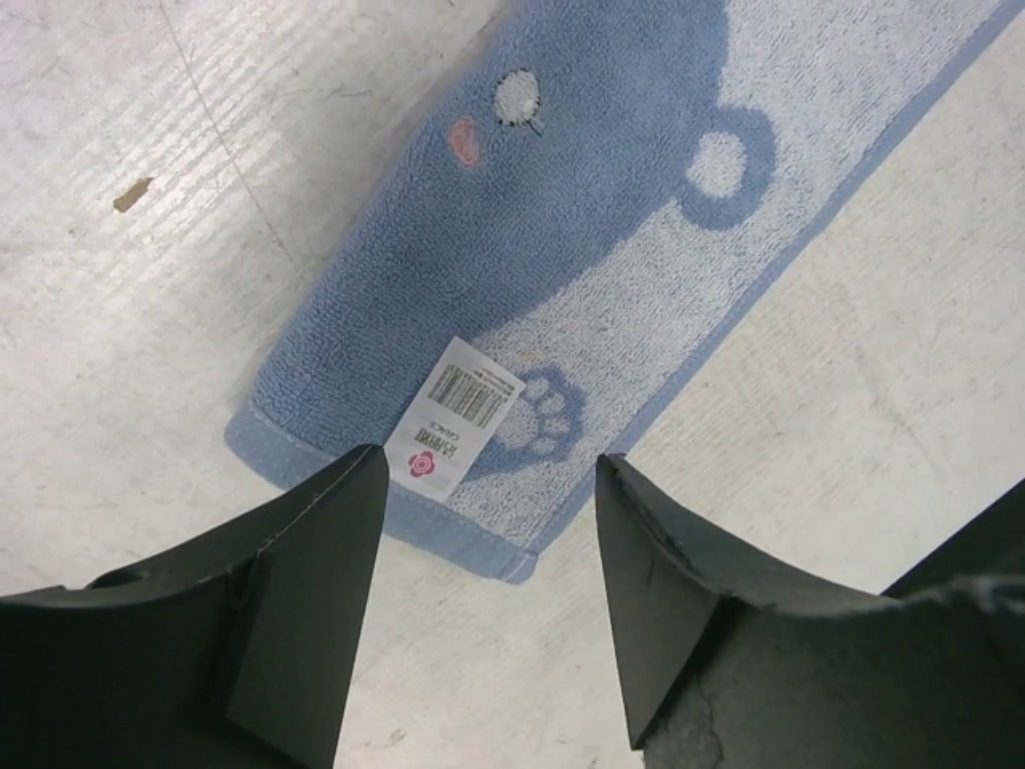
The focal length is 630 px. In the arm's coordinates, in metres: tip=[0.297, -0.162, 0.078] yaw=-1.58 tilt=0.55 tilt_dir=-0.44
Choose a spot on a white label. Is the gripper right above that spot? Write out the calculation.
White label: at (468, 393)
Spot straight below the gripper: (449, 371)
Offset right in the picture ≈ 0.006 m
Offset up in the picture ≈ -0.009 m
Picture right, in the arm's axes = (cos(yaw), sin(yaw)) = (cos(-1.58), sin(-1.58)) = (-0.009, -1.000)
Picture up, in the arm's axes = (-sin(yaw), cos(yaw)) = (1.000, -0.009)
Move = offset right × picture right + offset up × picture up = 0.006 × (-0.009, -1.000) + (-0.009) × (1.000, -0.009) = (-0.009, -0.006) m
Target = tip + move = (0.297, -0.162) + (-0.009, -0.006) = (0.288, -0.168) m
Distance to move = √((-0.009)² + (-0.006)²) = 0.011 m
Lined up (within 0.02 m)? 0.011 < 0.02, so yes
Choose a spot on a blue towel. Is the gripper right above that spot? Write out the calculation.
Blue towel: at (614, 183)
Spot straight below the gripper: (449, 371)
Offset right in the picture ≈ 0.053 m
Offset up in the picture ≈ 0.057 m
Picture right, in the arm's axes = (cos(yaw), sin(yaw)) = (cos(-1.58), sin(-1.58)) = (-0.009, -1.000)
Picture up, in the arm's axes = (-sin(yaw), cos(yaw)) = (1.000, -0.009)
Move = offset right × picture right + offset up × picture up = 0.053 × (-0.009, -1.000) + 0.057 × (1.000, -0.009) = (0.057, -0.054) m
Target = tip + move = (0.297, -0.162) + (0.057, -0.054) = (0.354, -0.216) m
Distance to move = √(0.057² + (-0.054)²) = 0.079 m
Lined up (within 0.02 m)? 0.079 ≥ 0.02, so no
